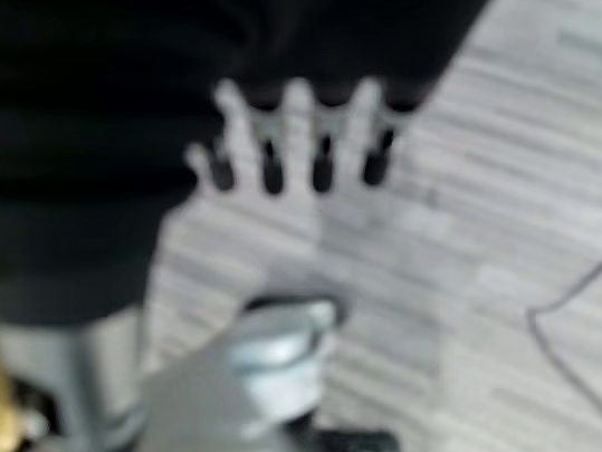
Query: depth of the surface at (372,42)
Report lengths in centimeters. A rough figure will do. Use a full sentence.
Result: The surface at (372,42) has a depth from the camera of 11 centimetres.
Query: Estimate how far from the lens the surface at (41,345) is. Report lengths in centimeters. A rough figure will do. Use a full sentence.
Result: The surface at (41,345) appears at a camera distance of 10 centimetres.
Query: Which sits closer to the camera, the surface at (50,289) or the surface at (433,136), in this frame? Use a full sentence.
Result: Measured from the camera, the closer of the surface at (50,289) and the surface at (433,136) is the surface at (50,289).
